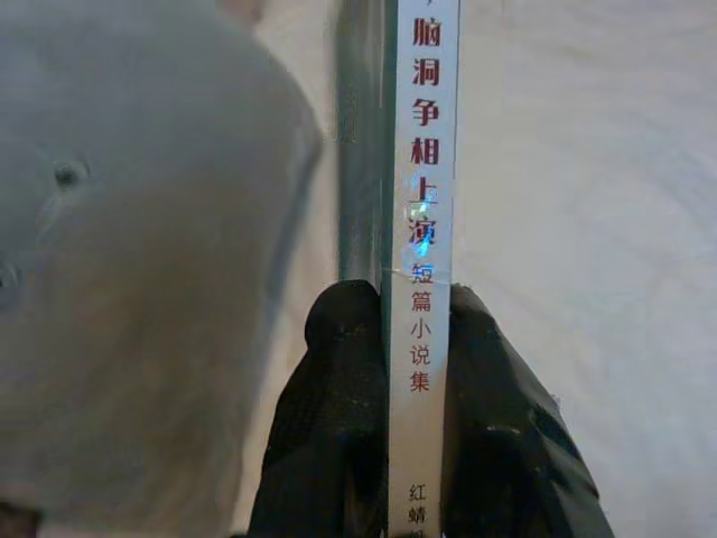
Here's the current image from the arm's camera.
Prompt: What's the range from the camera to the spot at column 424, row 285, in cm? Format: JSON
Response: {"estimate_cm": 6.8}

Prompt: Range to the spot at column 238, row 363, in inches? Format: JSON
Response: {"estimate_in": 10.6}

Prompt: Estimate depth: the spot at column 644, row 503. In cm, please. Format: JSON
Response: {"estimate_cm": 26.0}

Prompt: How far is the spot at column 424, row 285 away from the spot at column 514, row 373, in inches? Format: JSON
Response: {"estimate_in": 0.7}

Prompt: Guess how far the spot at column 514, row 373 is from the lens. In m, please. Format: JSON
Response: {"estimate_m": 0.065}

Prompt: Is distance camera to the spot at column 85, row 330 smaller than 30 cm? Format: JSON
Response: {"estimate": true}

